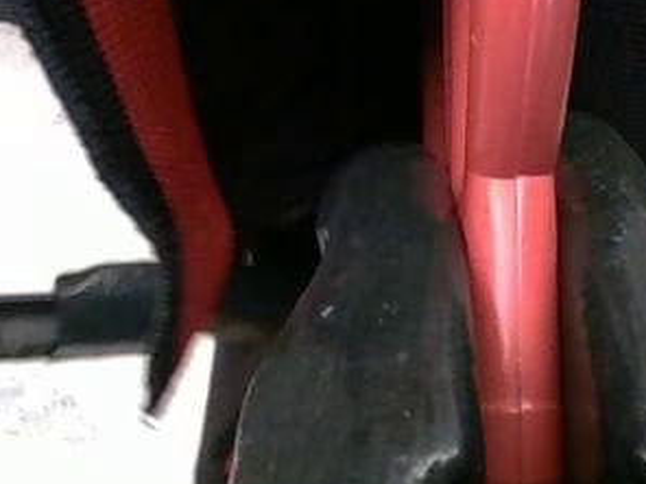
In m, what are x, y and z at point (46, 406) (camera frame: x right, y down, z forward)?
(-0.298, 0.178, 0.988)

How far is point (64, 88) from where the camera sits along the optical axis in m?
0.085

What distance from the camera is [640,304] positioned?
0.062 meters

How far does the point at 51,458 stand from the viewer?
953 mm

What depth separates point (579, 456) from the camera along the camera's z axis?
61 mm

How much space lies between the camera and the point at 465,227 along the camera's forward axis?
0.071 m

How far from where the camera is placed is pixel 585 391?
61 mm

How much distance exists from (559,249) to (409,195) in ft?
0.045

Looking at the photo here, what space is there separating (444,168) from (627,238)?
0.78 inches

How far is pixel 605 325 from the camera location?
0.202ft

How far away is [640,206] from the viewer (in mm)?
70

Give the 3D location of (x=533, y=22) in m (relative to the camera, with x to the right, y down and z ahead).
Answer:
(0.016, -0.016, 0.064)

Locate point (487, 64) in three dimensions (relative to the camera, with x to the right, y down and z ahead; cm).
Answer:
(1.3, -1.4, 6.6)

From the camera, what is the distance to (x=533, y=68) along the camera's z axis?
0.214 ft
